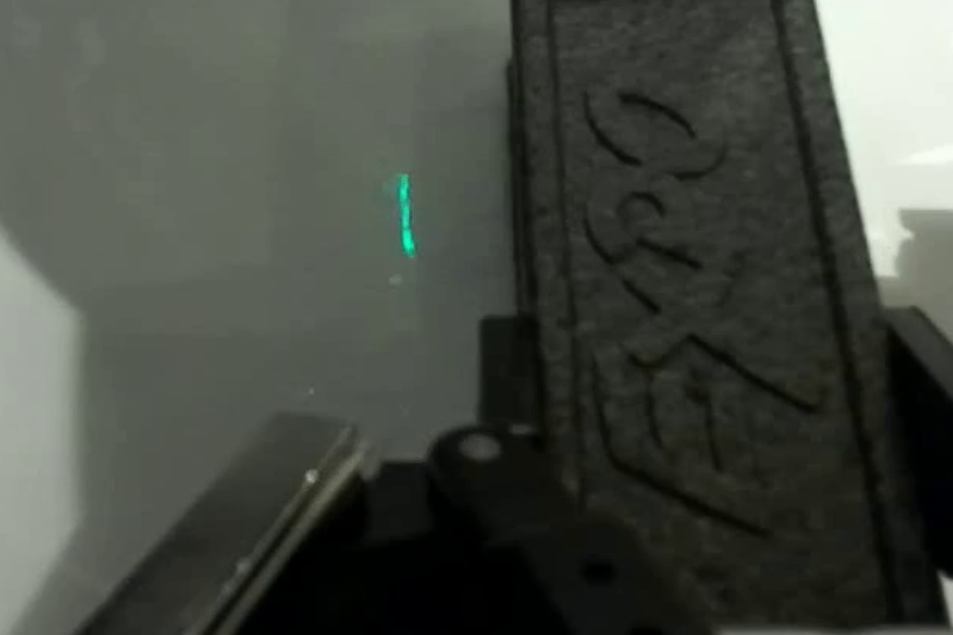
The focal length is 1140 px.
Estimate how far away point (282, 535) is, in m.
0.105
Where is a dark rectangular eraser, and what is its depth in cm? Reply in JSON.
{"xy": [684, 177], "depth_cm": 17.2}
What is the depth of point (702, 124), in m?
0.176
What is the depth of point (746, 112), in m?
0.179
